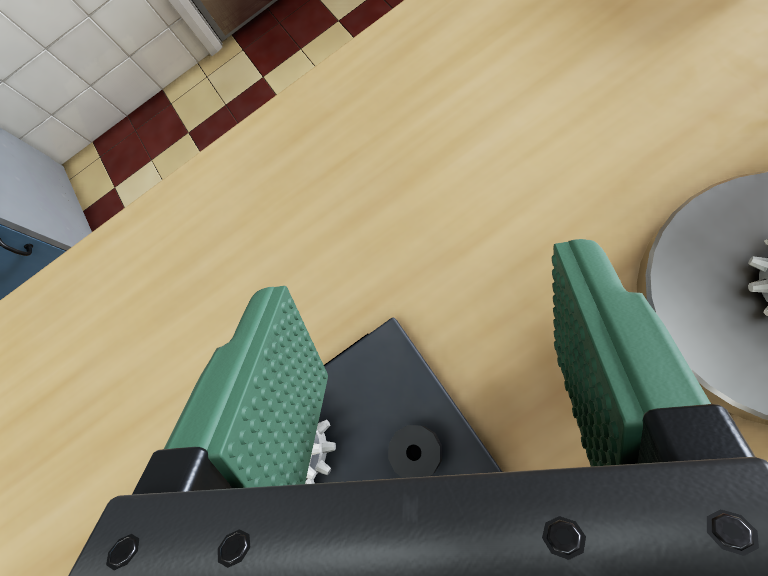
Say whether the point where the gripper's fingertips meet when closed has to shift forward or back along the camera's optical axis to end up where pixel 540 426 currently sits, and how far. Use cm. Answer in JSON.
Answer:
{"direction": "forward", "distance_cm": 13.8}

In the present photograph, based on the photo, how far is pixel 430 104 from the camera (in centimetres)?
34.6

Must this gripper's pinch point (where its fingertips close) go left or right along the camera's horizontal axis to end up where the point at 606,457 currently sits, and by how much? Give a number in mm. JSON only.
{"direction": "right", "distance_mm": 31}

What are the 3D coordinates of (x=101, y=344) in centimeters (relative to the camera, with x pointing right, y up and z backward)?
(-21.7, -4.3, -35.5)

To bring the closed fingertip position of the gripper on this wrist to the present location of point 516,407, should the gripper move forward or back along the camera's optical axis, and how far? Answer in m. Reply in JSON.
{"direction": "forward", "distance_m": 0.144}

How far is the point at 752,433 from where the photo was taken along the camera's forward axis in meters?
0.24

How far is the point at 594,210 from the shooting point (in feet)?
0.97

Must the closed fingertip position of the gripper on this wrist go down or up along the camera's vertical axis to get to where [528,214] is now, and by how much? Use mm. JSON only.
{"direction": "up", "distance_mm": 57}

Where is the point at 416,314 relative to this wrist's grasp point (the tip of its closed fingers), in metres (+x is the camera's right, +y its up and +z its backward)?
(0.010, -0.009, -0.174)

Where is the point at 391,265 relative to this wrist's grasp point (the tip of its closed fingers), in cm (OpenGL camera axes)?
(-0.6, 2.4, -18.7)

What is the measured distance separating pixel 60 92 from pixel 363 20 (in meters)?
0.97

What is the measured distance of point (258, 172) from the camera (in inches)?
14.41

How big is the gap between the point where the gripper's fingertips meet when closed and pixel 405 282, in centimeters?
18.2

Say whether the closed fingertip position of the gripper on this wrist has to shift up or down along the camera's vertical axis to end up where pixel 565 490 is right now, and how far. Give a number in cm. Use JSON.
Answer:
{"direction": "down", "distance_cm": 1.7}

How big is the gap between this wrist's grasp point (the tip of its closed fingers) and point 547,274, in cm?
18.6

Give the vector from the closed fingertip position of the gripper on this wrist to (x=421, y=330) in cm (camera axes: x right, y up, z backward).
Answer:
(1.3, -1.9, -17.0)

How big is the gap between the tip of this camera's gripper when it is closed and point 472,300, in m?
0.17

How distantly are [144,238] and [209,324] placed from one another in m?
0.10

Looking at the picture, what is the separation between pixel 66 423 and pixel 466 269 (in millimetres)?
313

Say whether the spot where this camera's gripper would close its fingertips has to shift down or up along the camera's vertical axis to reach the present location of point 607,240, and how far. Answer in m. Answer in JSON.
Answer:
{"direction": "up", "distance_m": 0.038}
